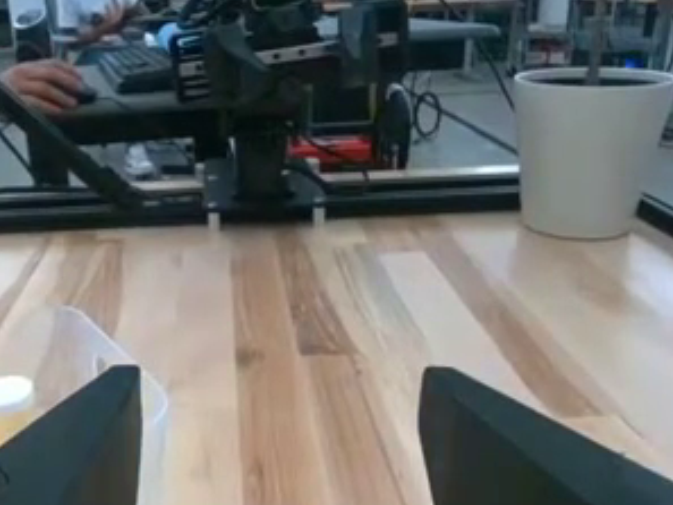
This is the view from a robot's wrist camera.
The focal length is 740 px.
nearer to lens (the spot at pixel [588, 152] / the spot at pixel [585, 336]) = spot at pixel [585, 336]
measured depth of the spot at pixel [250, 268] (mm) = 593
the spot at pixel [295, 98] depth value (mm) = 570
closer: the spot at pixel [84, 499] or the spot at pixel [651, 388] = spot at pixel [84, 499]
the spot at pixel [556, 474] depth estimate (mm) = 74
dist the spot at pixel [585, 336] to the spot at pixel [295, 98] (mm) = 264
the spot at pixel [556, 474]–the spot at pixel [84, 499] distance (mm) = 46
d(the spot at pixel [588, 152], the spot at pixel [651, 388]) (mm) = 241
